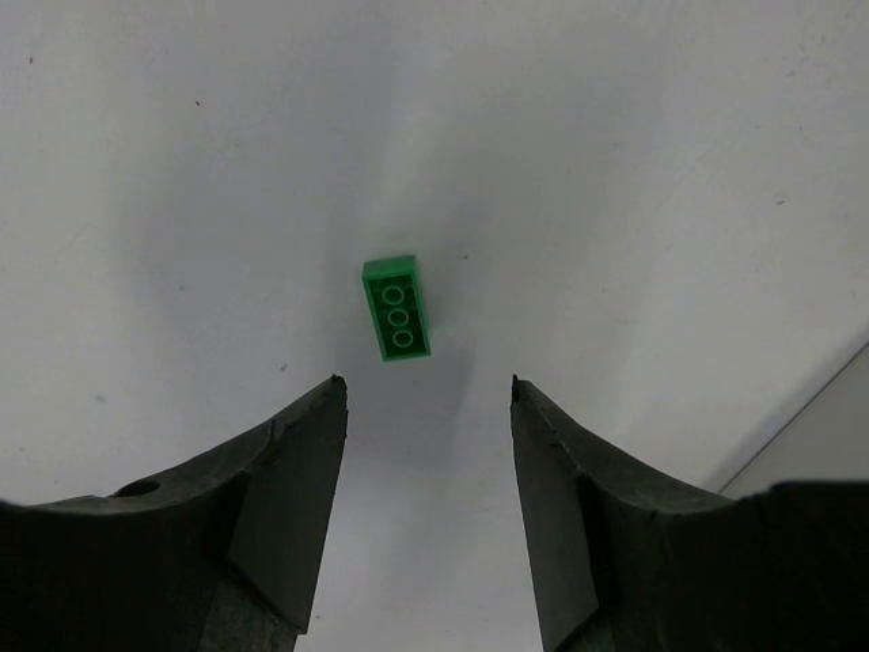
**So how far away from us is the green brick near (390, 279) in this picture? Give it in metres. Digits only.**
0.161

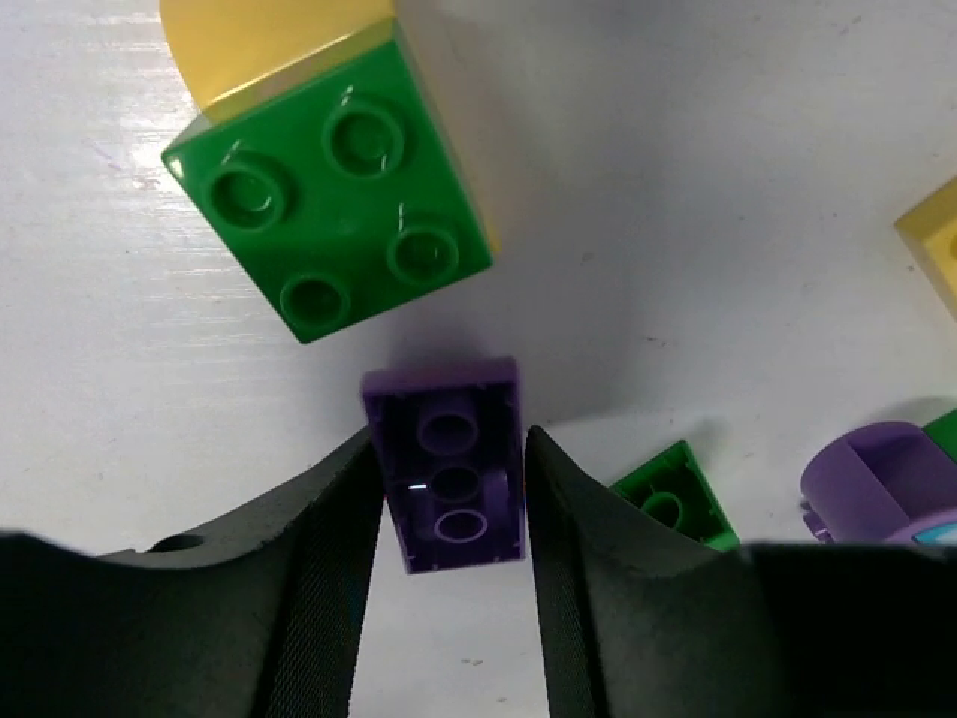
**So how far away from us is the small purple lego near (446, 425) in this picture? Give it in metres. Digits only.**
0.123

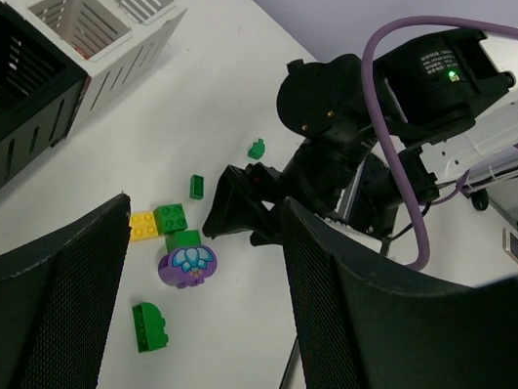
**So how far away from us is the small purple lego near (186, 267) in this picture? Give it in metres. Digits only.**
0.434

